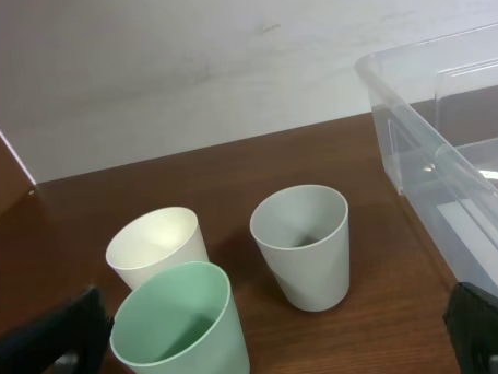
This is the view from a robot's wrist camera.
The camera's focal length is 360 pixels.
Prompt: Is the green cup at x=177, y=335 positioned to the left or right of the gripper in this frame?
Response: Left

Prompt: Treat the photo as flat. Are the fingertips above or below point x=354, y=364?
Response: Above

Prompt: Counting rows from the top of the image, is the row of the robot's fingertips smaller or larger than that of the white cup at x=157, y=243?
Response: Larger

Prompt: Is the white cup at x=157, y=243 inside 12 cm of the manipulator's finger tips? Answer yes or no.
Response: No

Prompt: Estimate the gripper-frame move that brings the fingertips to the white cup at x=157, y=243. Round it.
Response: Left by 0.12 m, then down by 0.13 m, then forward by 0.20 m

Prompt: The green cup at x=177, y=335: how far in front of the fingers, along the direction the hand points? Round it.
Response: 0.12 m

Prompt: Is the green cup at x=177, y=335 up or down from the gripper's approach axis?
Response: Down

